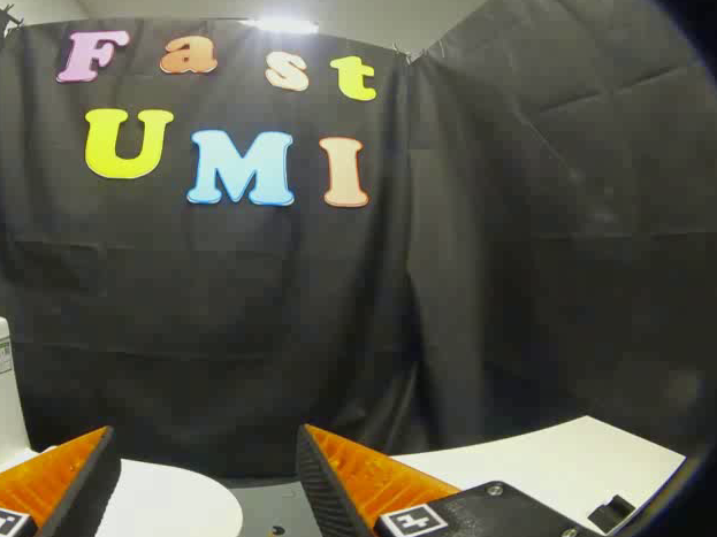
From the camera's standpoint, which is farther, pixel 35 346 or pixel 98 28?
pixel 98 28

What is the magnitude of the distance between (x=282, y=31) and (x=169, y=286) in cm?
136.1

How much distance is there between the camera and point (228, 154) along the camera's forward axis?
3.878 ft

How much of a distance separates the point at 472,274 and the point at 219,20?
1559 millimetres

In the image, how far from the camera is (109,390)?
914 millimetres

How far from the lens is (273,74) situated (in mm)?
1301

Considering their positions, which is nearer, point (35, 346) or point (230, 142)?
point (35, 346)

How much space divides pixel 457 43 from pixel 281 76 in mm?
773

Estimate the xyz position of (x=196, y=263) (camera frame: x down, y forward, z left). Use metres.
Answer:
(-0.018, 1.085, 0.497)

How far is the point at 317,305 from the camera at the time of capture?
121.9cm

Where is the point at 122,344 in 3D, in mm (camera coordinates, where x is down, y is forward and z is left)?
(272, 953, 695)

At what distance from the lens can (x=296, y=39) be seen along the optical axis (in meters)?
1.37

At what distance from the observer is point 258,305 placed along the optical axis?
114.4 cm

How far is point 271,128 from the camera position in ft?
4.11

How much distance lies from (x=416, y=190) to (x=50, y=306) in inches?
51.84

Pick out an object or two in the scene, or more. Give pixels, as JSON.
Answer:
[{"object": "white table", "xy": [558, 472]}]

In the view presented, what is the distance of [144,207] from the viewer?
3.440 feet
